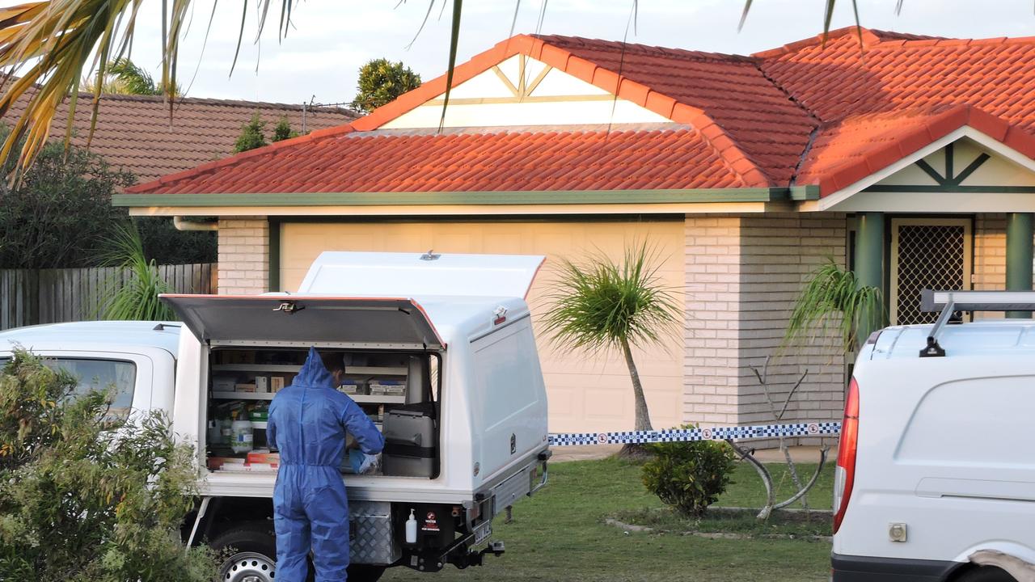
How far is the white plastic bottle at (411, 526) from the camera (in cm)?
1453.1
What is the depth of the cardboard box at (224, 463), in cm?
1543.7
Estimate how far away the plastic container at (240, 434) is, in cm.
1562.5
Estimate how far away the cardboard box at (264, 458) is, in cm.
1555.5
